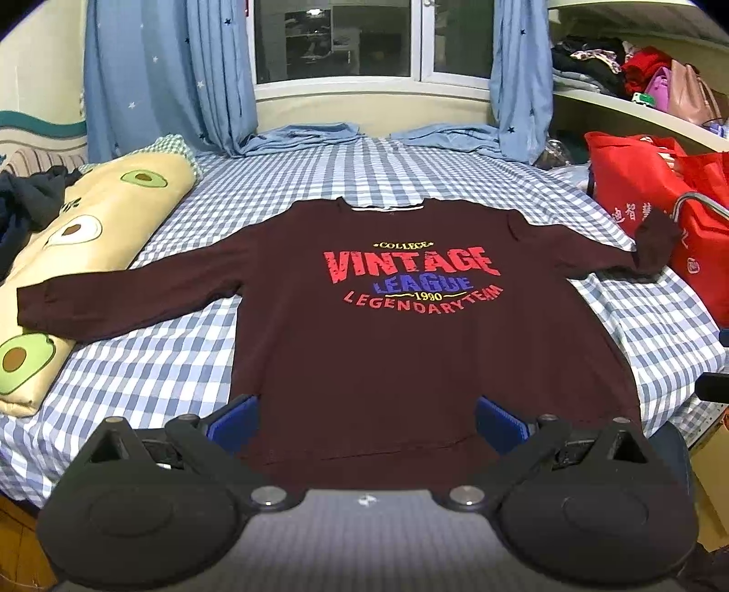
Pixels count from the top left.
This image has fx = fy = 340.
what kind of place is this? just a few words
a bedroom by a window
Give me the range from the camera to the surface at (387, 104). In cm, please. Reply in plain English.
Close to 137.1 centimeters.
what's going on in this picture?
a dark brown long-sleeved top with colorful lettering is spread out on a checked bed, with a gripper's black and blue fingers in front of it.
Which is nearer in depth, the surface at (169, 132) or the blue-and-white checked bed at pixel (151, 364)? Reply in plain English.
The blue-and-white checked bed at pixel (151, 364) is closer to the camera.
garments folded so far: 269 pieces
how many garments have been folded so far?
269 pieces have been folded so far.
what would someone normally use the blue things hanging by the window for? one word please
shade
How far away from the viewer does the surface at (117, 454) sit, in cm? Reply in plain English.
The surface at (117, 454) sits about 7.1 centimeters away.
How far is the surface at (565, 95) from me, looking through this camera, in cm? Reply in plain English.
The camera is 104.4 centimeters from the surface at (565, 95).
